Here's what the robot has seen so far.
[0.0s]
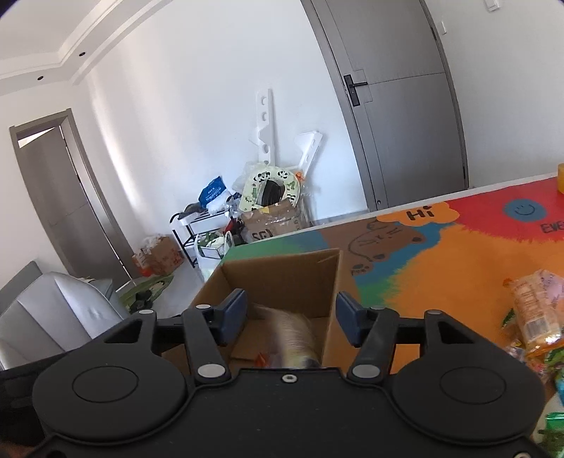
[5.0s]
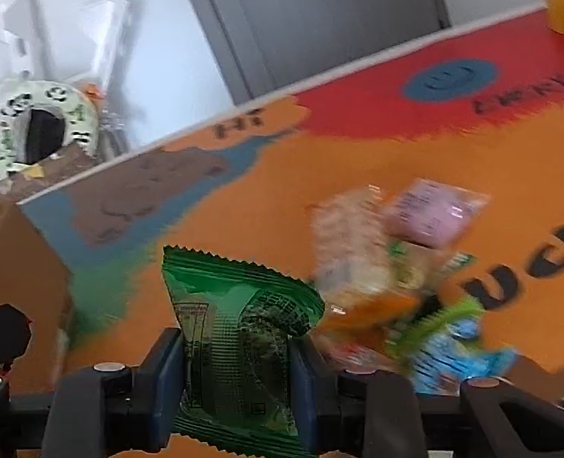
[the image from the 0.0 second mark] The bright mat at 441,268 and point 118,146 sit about 2.66m from each other.
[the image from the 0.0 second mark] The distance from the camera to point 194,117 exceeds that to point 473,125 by 0.51m.
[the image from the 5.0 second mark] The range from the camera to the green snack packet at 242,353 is 0.13m.
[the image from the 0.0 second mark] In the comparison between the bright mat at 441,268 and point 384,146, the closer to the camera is the bright mat at 441,268.
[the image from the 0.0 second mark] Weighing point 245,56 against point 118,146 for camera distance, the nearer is point 245,56.
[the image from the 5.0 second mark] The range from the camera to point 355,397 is 0.10m.
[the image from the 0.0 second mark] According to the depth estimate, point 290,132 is 1.78m from the camera.
